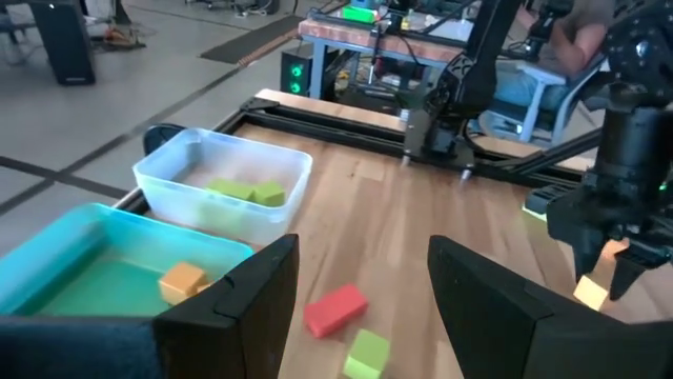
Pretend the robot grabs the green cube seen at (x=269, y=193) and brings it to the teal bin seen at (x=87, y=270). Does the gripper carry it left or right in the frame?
Left

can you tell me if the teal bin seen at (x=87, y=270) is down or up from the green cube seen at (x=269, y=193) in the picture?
Down

